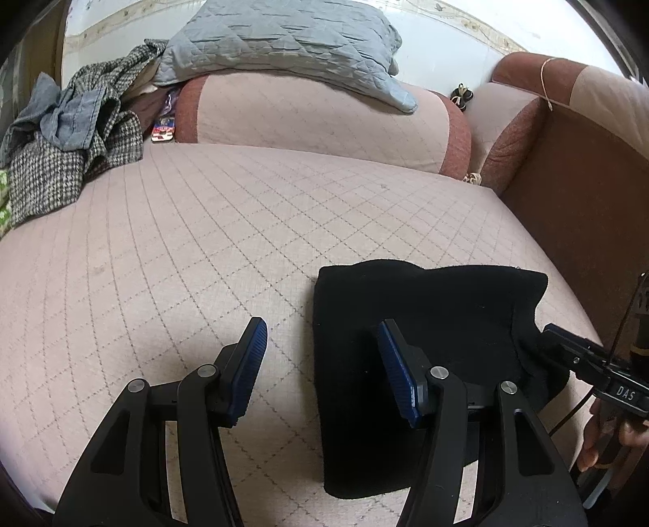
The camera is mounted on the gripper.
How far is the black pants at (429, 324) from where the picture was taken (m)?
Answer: 0.152 metres
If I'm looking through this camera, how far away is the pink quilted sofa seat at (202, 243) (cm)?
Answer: 24.2 centimetres
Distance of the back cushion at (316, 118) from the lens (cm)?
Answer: 49.3 centimetres
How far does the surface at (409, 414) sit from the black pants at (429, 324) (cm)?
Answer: 9.6 centimetres
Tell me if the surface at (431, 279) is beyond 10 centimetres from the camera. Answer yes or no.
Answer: yes
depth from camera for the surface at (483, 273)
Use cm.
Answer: 17.1 centimetres
